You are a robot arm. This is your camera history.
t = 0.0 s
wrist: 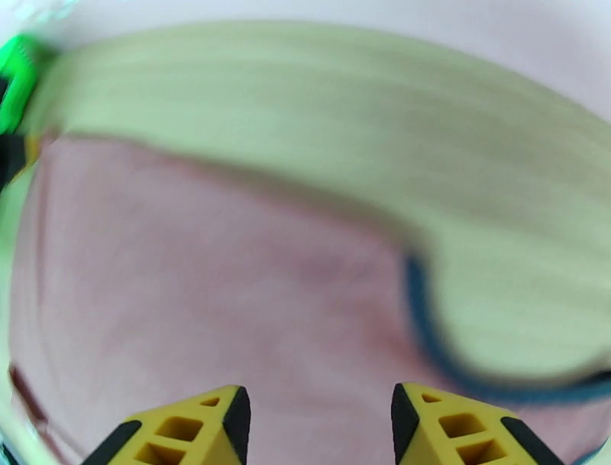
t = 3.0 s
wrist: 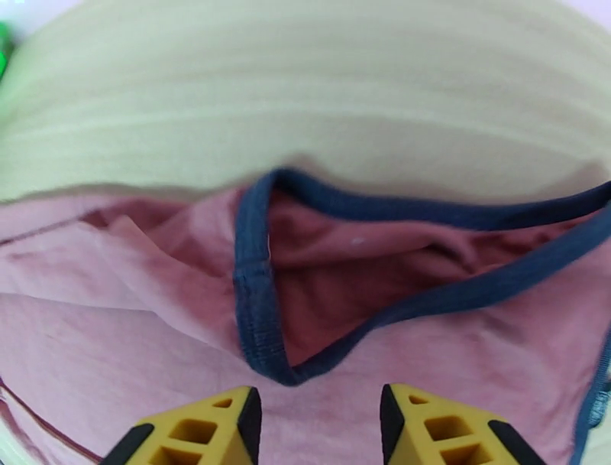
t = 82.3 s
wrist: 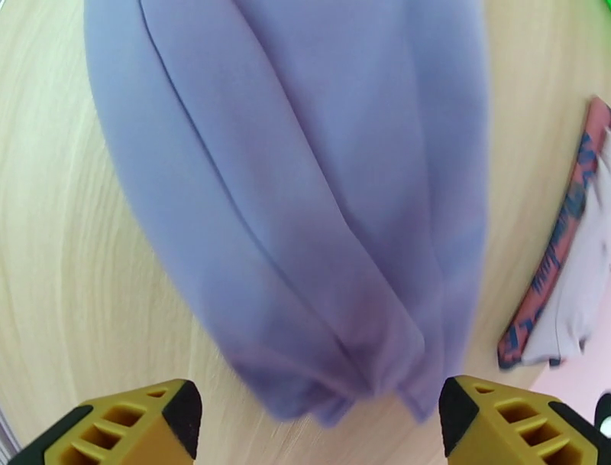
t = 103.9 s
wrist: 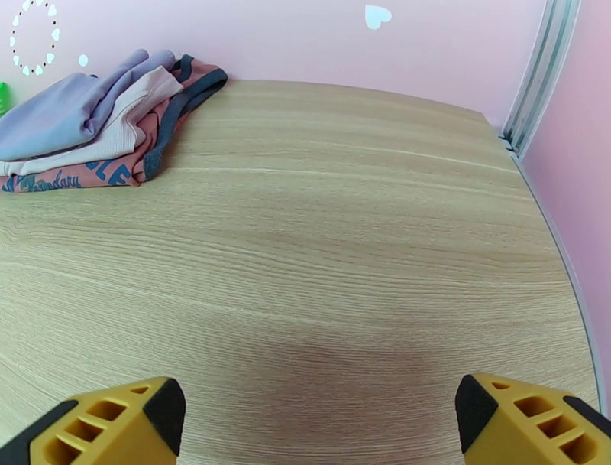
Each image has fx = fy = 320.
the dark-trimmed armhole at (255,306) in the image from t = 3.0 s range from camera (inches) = 5.8
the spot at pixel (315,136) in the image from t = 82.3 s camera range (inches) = 5.2
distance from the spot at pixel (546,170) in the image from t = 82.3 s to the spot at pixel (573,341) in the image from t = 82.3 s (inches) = 6.9
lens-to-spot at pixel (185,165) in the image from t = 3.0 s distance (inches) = 6.8
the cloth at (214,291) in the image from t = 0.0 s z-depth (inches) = 8.3
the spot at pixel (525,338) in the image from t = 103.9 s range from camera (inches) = 7.2
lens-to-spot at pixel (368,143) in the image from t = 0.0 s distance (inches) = 8.0
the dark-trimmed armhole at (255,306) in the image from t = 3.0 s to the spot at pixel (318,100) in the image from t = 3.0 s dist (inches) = 4.5
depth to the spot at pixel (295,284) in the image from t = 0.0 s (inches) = 8.0
